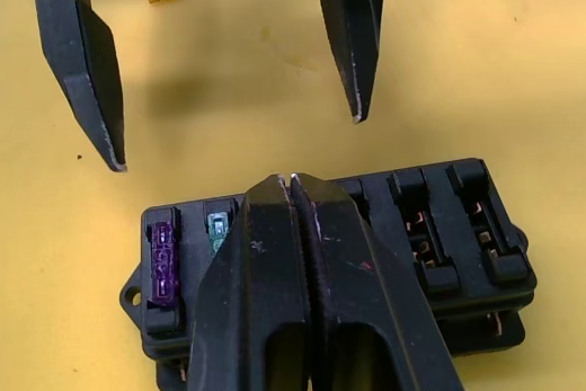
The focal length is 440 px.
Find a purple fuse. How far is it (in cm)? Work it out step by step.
Position in the image: (165, 254)
Edge pixels: (163, 305), (166, 222)
Apparent size = √((166 - 163)² + (305 - 222)²) = 83 px
True size ≈ 2.0 cm
Distance from the camera = focal length × true size / apparent size = 440 × 2.0 / 83 = 10.6 cm
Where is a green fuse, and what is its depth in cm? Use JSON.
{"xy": [218, 220], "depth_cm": 11.3}
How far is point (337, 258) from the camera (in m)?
0.066
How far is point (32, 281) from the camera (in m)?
0.138
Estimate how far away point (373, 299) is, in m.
0.061
